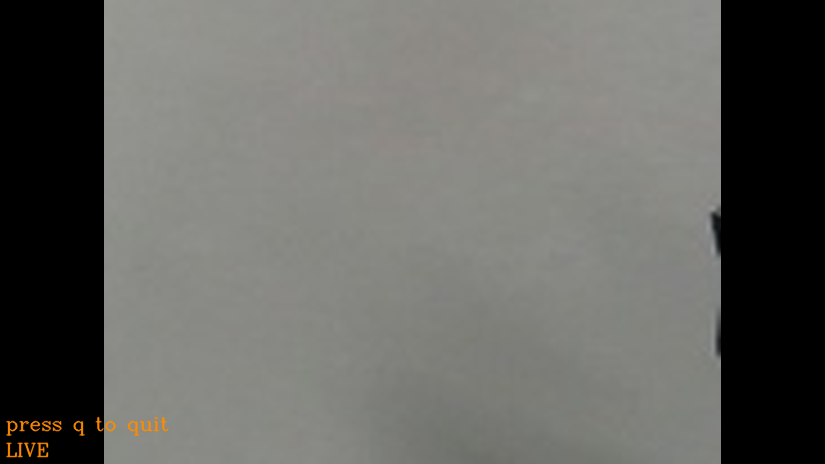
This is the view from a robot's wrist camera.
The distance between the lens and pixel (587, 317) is 15.9 cm.
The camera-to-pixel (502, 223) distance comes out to 16.6 cm.
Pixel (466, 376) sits 15.4 cm from the camera.
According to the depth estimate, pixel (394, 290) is 16.1 cm from the camera.
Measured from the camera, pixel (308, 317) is 15.9 cm away.
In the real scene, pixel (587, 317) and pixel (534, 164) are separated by 2.9 cm, point to point.
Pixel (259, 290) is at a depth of 16.0 cm.
